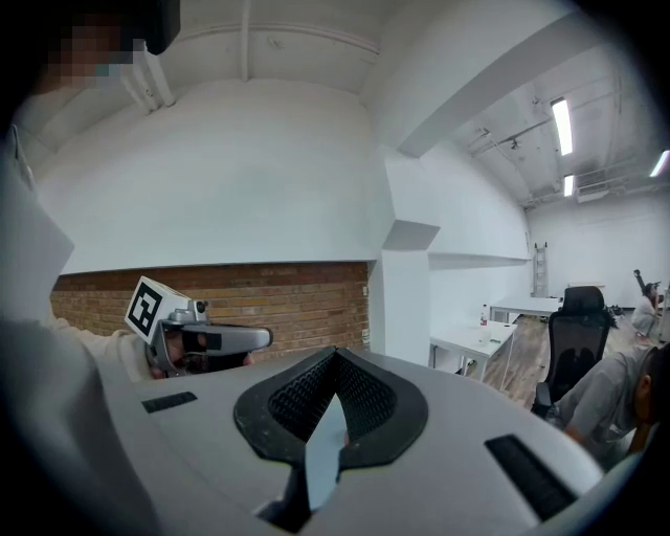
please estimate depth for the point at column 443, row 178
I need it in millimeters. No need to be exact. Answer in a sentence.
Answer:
The z-distance from the camera to the point at column 443, row 178 is 1308 mm.
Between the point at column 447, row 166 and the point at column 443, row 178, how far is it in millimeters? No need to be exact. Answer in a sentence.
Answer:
The 3D distance between the point at column 443, row 178 and the point at column 447, row 166 comes to 268 mm.
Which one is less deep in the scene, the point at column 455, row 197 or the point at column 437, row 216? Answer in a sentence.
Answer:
The point at column 455, row 197 and the point at column 437, row 216 differ in depth, and the closer of them is the point at column 437, row 216.
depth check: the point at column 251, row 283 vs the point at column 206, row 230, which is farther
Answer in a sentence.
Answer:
Given the point at column 251, row 283 and the point at column 206, row 230, the farther one from the lens is the point at column 251, row 283.
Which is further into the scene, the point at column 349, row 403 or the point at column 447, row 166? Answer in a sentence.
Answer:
Of the two, the point at column 349, row 403 and the point at column 447, row 166, the farther is the point at column 447, row 166.
